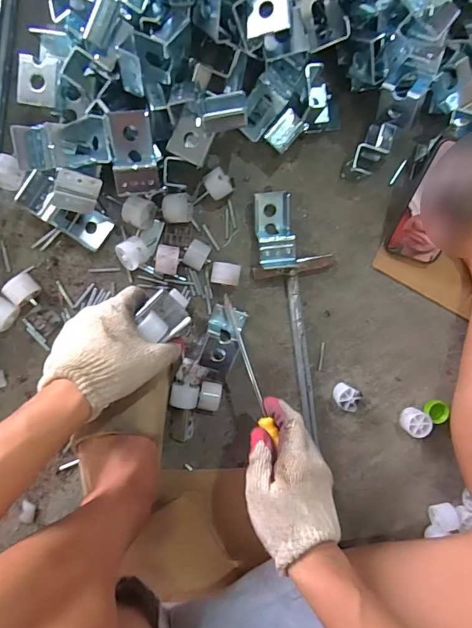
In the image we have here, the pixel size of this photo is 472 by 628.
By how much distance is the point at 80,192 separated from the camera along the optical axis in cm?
44.3

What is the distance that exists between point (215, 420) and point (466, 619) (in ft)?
1.152

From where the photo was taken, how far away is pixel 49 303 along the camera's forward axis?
49.5 centimetres

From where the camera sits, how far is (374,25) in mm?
445

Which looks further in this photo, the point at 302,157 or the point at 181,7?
the point at 302,157

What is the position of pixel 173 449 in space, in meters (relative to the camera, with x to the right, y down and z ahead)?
(-0.082, 0.177, 0.525)

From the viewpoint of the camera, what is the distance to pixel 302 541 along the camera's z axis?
1.181ft

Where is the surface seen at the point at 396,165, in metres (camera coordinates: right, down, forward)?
(0.213, -0.198, 0.534)

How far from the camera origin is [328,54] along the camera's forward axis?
0.493 meters

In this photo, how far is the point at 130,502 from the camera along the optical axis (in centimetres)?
39.3

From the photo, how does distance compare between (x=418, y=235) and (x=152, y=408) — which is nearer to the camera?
(x=152, y=408)

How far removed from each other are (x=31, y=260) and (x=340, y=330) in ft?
1.325

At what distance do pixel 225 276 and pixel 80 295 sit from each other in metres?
0.183

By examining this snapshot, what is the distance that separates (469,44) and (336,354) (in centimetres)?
43.0

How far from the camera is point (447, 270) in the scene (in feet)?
1.799

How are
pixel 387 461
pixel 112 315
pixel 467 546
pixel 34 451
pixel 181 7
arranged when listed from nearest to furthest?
pixel 34 451 → pixel 112 315 → pixel 181 7 → pixel 467 546 → pixel 387 461

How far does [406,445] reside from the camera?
0.564m

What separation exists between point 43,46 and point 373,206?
1.422 ft

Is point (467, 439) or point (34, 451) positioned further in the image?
point (467, 439)

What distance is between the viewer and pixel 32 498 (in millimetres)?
517

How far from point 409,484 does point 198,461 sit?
304 millimetres

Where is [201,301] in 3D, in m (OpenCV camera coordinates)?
(-0.044, -0.016, 0.516)

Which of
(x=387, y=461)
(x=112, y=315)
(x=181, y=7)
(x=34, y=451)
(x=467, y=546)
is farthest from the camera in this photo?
(x=387, y=461)
